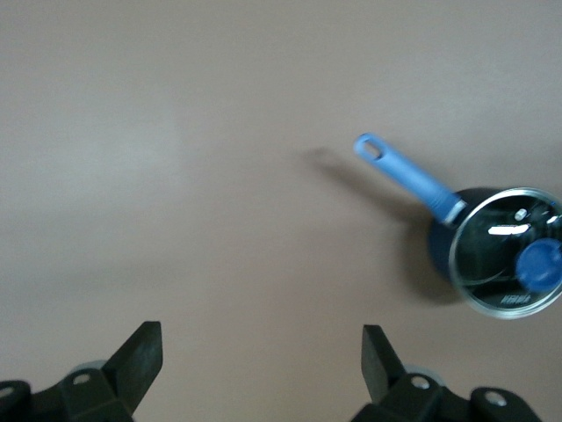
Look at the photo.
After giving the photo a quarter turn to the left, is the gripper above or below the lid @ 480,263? below
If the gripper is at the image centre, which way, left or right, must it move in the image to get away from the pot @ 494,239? left
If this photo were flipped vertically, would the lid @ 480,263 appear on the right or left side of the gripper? right
